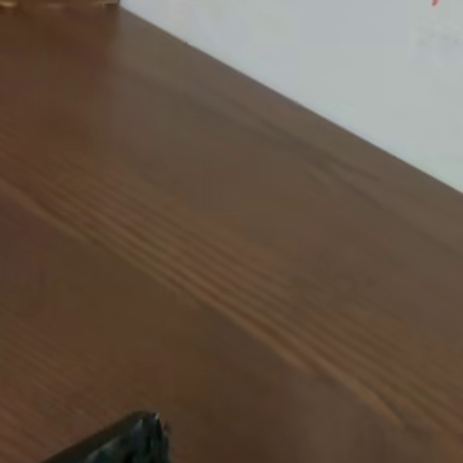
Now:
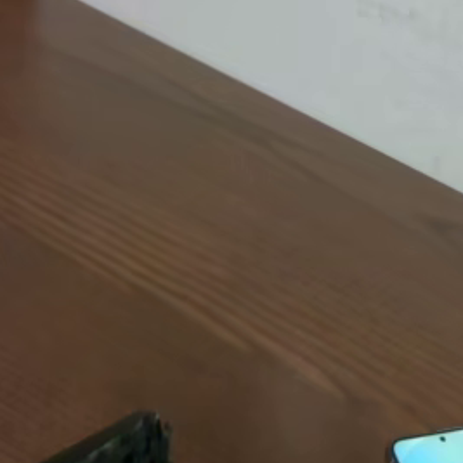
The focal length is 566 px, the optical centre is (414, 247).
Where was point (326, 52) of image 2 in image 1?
[387, 80]
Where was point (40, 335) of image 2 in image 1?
[118, 348]
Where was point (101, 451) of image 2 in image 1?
on the gripper
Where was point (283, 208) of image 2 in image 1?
[342, 232]
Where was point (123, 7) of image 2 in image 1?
[195, 32]
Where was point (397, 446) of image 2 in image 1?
out of view
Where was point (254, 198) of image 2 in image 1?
[314, 221]
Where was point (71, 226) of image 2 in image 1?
[147, 242]
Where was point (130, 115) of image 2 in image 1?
[200, 136]
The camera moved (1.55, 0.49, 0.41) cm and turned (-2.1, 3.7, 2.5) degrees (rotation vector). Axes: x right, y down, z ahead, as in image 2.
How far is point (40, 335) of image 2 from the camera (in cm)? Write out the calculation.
In image 1: (118, 348)
Lens distortion: small
With the camera's turn undone = (118, 348) rotated by (2.1, -3.7, -2.5) degrees = (76, 344)
Parallax in x = 76 − 40 = 36 px
Pixels from centre = 76 − 414 = -338 px
Depth = (focal length × move right − pixels from centre × move ahead) ÷ parallax = (566 × 1.55 − (-338) × 0.41) ÷ 36 = (877.3 − (-138.58)) ÷ 36 = 1015.88 ÷ 36 = 28.2 cm
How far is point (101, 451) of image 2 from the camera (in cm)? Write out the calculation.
In image 1: it moves with the camera, so can't triangulate
Estimated depth ≈ 7.9 cm
